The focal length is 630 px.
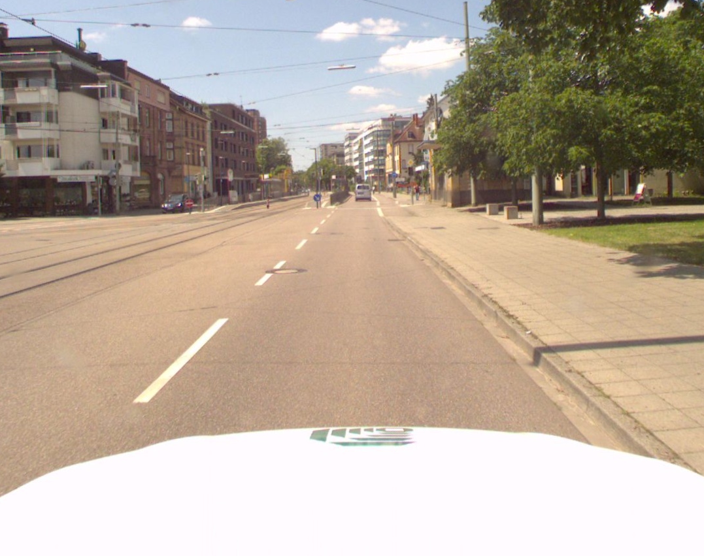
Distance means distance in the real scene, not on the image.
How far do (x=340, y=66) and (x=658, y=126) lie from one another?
22.9 m

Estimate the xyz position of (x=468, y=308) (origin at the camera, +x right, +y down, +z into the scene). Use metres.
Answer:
(1.47, 0.35, 8.13)

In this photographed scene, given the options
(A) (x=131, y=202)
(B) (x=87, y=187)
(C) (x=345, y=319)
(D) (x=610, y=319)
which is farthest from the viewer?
(A) (x=131, y=202)

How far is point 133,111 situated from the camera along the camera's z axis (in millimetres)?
59483

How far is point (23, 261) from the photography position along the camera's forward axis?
53.5 ft

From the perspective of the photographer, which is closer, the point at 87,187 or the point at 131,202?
the point at 87,187

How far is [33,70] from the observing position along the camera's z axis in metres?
49.7

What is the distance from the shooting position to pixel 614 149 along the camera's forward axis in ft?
61.7

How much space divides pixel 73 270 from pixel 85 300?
16.4 feet

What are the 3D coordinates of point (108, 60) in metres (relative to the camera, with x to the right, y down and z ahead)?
(-24.29, -21.43, 60.87)

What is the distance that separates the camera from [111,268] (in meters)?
14.0

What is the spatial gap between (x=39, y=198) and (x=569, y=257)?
49.4 metres

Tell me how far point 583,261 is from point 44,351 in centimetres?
833

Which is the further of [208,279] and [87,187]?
[87,187]

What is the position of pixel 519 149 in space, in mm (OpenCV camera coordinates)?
(6240, -4749, 23094)

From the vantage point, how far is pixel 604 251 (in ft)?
39.9

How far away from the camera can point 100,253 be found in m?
17.7

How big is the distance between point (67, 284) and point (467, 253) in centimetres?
785

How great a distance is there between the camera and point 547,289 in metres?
8.45

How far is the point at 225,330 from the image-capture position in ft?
22.9

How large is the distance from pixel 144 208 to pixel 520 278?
61.6m

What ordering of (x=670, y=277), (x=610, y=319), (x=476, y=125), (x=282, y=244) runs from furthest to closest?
(x=476, y=125)
(x=282, y=244)
(x=670, y=277)
(x=610, y=319)
